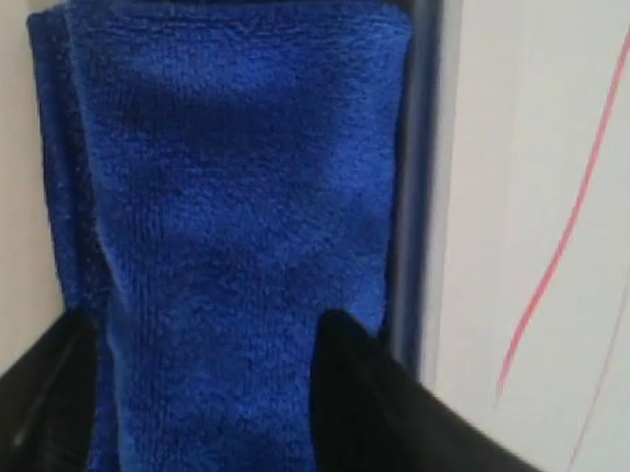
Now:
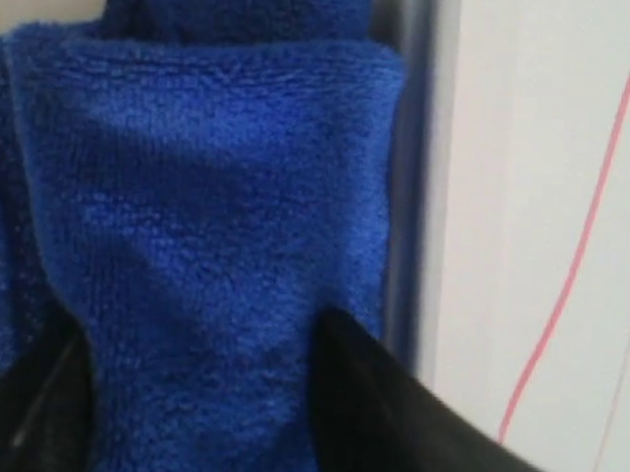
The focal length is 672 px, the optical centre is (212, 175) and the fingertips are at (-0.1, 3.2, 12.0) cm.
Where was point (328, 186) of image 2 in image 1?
[333, 124]
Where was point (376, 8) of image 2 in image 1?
out of view
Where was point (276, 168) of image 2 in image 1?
[289, 108]
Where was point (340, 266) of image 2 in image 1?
[345, 196]
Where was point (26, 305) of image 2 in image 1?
[85, 232]
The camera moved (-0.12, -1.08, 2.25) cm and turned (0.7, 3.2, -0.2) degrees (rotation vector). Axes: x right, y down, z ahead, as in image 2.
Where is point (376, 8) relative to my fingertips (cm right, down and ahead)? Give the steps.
Match in image 1: out of view, so can't triangulate
Estimated depth ≈ 14.1 cm
Right of the camera = (x − centre x) × depth / focal length = (376 − 212) × 14.1 / 672 = 3.4 cm
Down from the camera = (y − centre y) × depth / focal length = (8 − 175) × 14.1 / 672 = -3.5 cm
Offset = (right, down, depth) − fingertips = (3.4, -3.5, 14.1) − (-0.1, 3.2, 12.0) = (3.5, -6.7, 2.1) cm
Between the fingers? no
